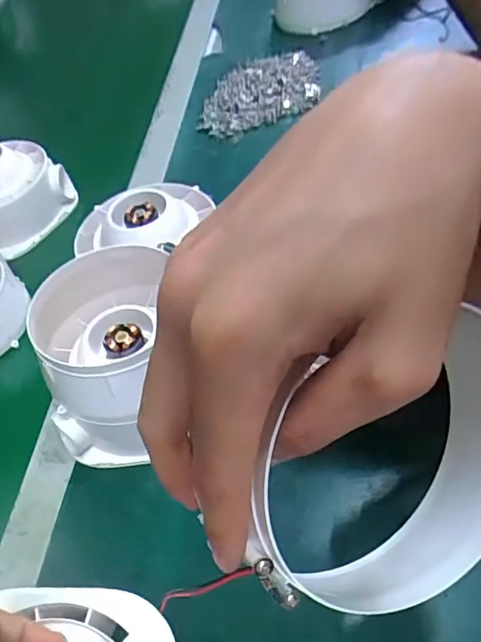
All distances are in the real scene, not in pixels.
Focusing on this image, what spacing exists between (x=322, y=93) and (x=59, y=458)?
0.528m

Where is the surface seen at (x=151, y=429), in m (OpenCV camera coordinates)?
(-0.031, 0.039, 0.172)

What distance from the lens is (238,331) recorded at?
0.132 meters

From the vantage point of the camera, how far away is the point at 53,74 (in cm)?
126.9

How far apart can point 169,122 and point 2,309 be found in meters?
0.329

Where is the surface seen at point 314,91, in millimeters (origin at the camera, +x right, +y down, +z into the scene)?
(78, -231, 698)

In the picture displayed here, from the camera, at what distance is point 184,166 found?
2.087ft

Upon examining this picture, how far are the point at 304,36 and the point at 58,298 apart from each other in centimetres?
51.6

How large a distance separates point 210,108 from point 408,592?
2.061 feet

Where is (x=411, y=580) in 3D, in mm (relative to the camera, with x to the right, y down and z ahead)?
(69, 106, 192)

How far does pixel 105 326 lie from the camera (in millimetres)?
393

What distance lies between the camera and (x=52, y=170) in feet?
2.013

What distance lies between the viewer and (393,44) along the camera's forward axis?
740mm

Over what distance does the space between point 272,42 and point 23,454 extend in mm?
705

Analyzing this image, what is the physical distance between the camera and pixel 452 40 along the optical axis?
755 mm

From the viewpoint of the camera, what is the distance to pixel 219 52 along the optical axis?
864mm

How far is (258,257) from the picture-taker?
140 millimetres
